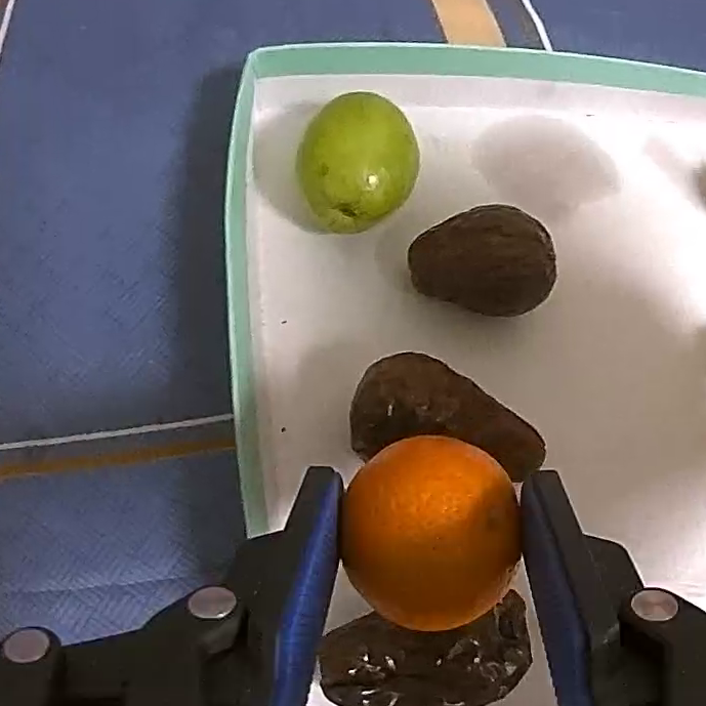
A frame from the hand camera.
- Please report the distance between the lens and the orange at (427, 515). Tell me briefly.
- 0.104 m.
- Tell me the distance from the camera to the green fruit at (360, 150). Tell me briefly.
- Estimated at 0.180 m.
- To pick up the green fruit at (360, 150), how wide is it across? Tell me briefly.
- 0.039 m wide.
